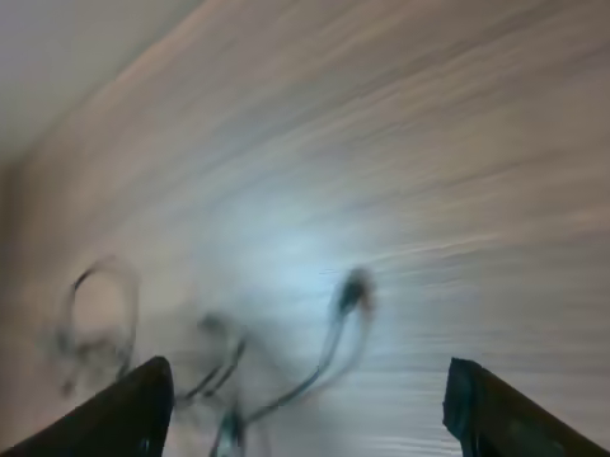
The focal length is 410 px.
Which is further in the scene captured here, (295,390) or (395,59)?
(295,390)

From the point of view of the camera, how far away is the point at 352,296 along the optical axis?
1.132ft

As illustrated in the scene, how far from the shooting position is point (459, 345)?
28.8 centimetres

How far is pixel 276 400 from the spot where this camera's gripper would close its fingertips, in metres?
0.31

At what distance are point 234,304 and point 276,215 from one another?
10.4cm

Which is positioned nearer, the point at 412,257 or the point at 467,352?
the point at 467,352

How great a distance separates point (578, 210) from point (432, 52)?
164 mm

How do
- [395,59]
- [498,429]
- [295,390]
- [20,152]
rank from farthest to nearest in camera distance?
[20,152] > [295,390] > [395,59] > [498,429]

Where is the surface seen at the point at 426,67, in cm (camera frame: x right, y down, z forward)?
(9.8, -13.0, 32.8)

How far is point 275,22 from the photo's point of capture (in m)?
0.44

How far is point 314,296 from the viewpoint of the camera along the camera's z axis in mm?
369

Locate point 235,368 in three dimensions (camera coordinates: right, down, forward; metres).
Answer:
(-0.069, 0.141, 0.416)

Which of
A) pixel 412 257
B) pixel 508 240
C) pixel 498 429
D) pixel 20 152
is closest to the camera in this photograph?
pixel 498 429

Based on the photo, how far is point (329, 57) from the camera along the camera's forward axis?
1.279 ft

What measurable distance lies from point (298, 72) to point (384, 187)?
0.526ft

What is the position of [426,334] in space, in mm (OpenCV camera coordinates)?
(90, 79, 303)

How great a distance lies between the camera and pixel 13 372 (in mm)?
751

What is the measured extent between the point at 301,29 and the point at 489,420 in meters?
0.42

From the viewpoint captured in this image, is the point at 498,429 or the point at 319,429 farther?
the point at 319,429

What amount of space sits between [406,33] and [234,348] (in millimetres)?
335

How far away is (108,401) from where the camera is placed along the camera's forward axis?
0.07 metres

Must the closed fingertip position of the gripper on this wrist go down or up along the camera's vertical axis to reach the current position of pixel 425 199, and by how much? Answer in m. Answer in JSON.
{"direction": "up", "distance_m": 0.057}

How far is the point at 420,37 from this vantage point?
335mm

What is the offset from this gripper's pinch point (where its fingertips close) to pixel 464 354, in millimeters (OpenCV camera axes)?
(110, 54, 191)

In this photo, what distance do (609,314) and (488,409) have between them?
0.22 metres

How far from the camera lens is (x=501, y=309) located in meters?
0.28

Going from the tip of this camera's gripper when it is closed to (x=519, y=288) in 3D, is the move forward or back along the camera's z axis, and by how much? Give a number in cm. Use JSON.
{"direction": "forward", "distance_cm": 17.4}
